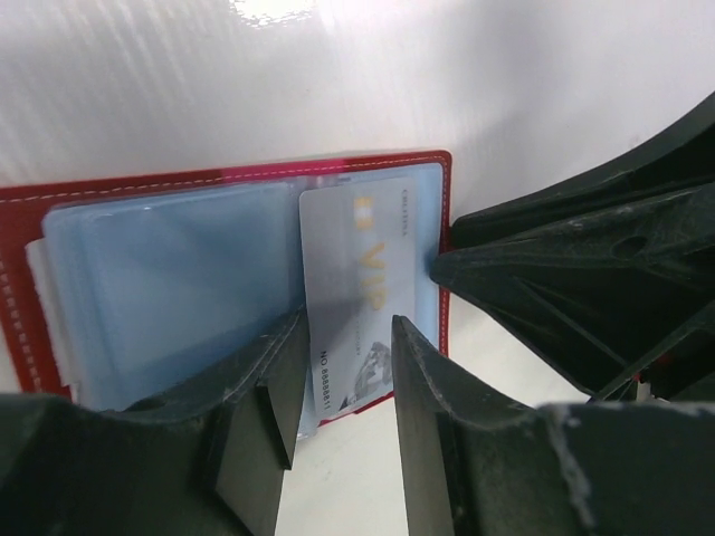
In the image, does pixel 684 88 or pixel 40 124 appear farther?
pixel 684 88

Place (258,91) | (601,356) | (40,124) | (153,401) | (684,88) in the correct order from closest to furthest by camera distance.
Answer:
(153,401) < (40,124) < (258,91) < (601,356) < (684,88)

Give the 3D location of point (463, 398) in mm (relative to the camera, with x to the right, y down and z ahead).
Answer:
(20, 22, 78)

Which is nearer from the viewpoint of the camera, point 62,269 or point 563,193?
point 62,269

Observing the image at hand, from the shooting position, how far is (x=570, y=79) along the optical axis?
230 millimetres

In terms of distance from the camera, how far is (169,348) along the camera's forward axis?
0.125 metres

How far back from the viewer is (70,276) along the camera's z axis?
0.350ft

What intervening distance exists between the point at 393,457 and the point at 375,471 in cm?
1.1

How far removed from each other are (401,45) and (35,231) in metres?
0.129

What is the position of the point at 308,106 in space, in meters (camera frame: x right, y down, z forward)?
(-0.014, -0.054, 0.141)

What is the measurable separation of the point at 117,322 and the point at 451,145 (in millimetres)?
142

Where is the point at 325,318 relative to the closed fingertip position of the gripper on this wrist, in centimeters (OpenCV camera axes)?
(-0.5, 0.0, 0.8)

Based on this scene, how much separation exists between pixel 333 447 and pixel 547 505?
0.168 m

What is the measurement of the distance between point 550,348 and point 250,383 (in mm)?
126

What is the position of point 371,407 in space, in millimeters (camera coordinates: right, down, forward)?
(9, 59, 196)

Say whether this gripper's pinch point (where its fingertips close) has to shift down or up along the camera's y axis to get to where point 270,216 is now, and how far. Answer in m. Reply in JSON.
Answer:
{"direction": "up", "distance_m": 0.034}

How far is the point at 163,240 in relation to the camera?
0.117 metres

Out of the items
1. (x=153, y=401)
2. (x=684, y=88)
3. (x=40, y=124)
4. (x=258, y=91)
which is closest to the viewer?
(x=153, y=401)

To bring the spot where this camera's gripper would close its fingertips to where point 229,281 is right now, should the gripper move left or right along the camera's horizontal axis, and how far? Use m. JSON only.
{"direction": "left", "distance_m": 0.031}

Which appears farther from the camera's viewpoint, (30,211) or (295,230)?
(295,230)

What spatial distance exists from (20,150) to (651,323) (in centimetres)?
18.5

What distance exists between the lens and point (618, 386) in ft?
0.502

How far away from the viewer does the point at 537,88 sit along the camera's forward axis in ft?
0.703

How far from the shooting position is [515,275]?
162 mm

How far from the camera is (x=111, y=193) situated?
0.112 m

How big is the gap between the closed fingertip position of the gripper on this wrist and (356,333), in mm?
21

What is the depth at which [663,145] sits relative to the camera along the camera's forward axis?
0.147m
